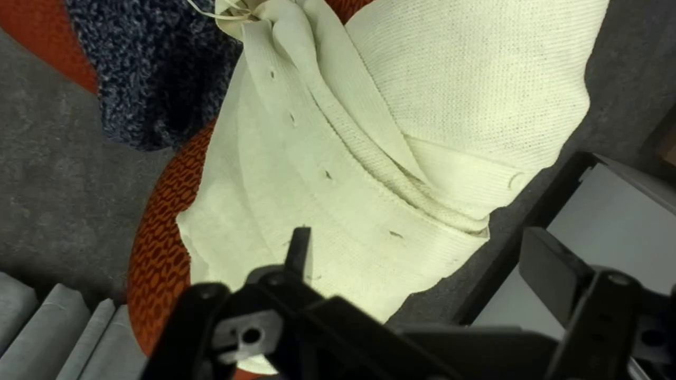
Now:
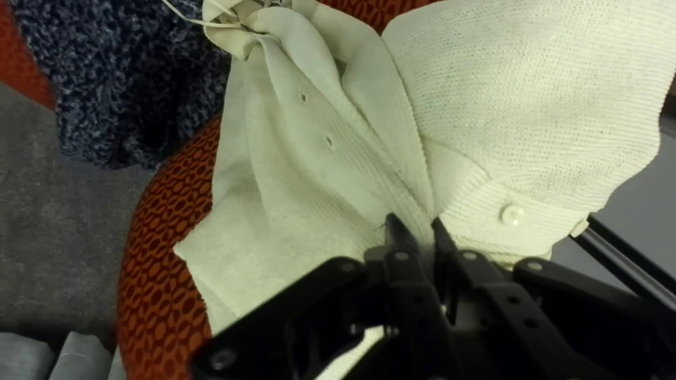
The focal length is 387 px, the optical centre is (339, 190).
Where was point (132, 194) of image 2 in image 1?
[141, 165]
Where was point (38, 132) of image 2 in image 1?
[68, 91]
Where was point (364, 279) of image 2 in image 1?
on the gripper
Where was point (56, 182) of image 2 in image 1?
[74, 141]
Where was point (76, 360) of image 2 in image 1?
[57, 311]
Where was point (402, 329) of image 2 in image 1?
on the gripper
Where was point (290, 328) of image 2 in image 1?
on the gripper
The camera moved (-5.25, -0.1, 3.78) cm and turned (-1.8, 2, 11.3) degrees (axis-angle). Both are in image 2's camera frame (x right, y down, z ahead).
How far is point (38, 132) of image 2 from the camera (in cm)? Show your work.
In image 1: (68, 91)
Lens distortion: small
With the camera's turn undone = (68, 91) rotated by (1.8, -2, -11.3) degrees = (30, 134)
Shift in x = 30 - 38 = -8 px, too small to triangulate
Depth by eye ~ 108.5 cm
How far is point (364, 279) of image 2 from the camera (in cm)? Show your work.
In image 1: it moves with the camera, so can't triangulate
Depth by eye ~ 12.0 cm
